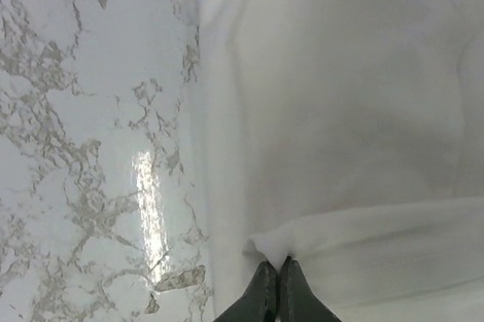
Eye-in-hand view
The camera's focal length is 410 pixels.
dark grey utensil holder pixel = not found
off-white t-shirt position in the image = (391, 116)
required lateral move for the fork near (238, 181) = not in the image
